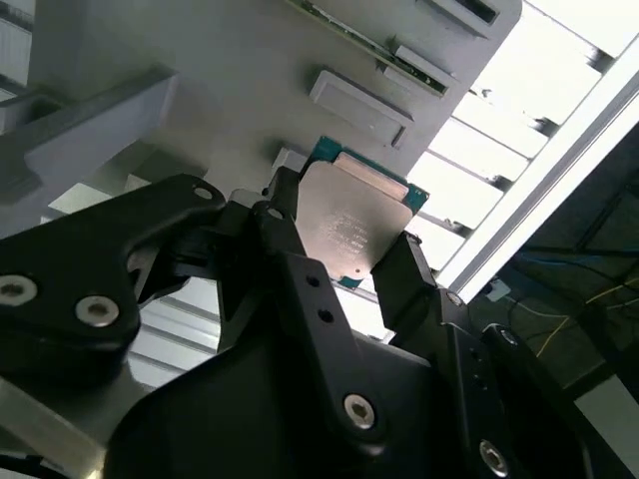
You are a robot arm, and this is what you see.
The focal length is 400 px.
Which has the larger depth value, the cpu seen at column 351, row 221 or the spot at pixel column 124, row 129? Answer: spot at pixel column 124, row 129
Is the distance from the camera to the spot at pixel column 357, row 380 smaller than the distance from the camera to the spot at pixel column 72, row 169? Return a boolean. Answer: True
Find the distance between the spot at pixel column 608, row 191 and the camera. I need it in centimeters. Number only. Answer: 109.4
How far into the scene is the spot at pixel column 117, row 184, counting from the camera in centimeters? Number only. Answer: 25.5
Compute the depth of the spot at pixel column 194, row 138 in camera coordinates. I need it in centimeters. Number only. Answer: 23.4
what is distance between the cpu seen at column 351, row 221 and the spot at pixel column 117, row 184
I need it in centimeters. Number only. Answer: 18.3
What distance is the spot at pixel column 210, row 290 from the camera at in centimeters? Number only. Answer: 30.6
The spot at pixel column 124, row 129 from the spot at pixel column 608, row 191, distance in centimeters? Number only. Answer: 128.8
